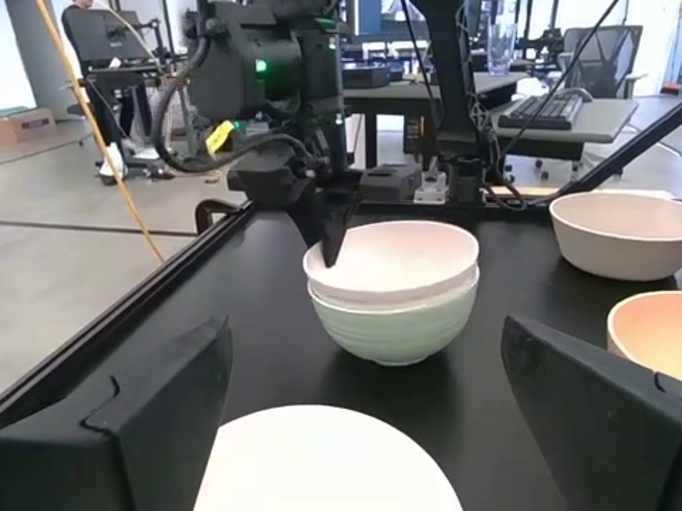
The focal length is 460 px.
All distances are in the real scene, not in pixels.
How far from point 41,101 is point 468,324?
705.6 centimetres

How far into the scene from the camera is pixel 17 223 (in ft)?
10.995

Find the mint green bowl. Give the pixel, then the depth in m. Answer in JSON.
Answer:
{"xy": [394, 325], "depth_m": 0.358}

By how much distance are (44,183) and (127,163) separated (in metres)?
0.799

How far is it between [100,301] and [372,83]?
1789 millimetres

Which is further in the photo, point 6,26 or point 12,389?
point 6,26

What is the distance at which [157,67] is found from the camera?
4.000m

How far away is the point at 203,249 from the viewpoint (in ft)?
2.147

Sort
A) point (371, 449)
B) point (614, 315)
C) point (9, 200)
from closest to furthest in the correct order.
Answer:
point (371, 449) < point (614, 315) < point (9, 200)

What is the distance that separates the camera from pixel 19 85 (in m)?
5.614

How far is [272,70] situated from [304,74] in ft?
0.134

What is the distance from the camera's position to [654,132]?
2.184 ft

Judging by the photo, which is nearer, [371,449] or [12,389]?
[371,449]

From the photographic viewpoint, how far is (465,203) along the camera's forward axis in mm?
753

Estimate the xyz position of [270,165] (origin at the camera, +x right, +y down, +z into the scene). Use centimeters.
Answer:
(-5.4, -6.9, 35.0)

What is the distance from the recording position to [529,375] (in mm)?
96

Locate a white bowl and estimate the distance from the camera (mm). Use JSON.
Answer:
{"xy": [395, 256], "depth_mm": 470}

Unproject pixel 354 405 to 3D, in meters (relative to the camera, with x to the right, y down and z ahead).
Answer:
(0.011, 0.123, 0.375)

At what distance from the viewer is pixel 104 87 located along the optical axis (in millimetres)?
3884
